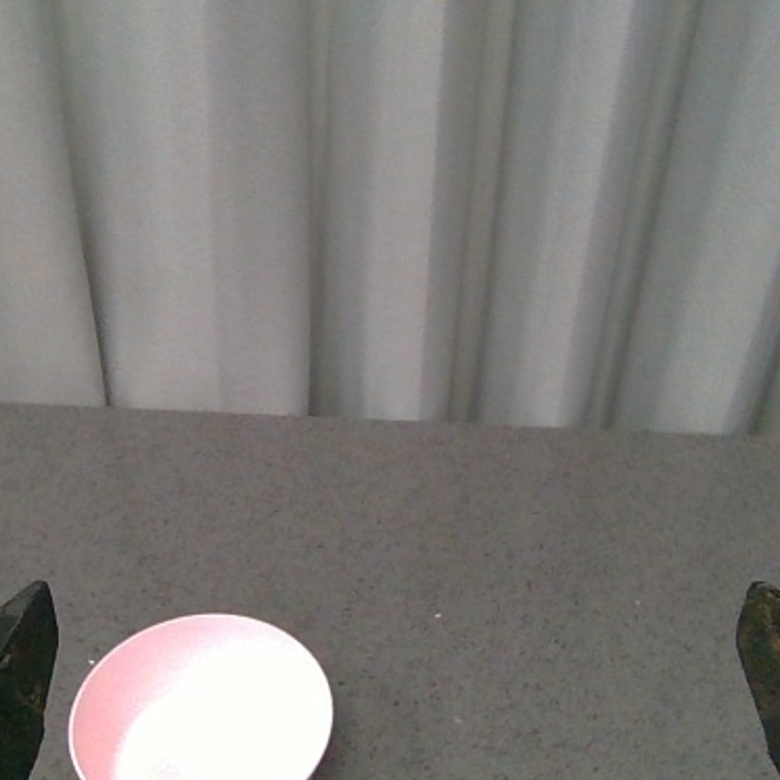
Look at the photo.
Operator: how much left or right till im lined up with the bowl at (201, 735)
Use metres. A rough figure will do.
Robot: 0.07 m left.
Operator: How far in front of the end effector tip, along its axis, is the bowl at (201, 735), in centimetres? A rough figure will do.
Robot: Around 21 cm.
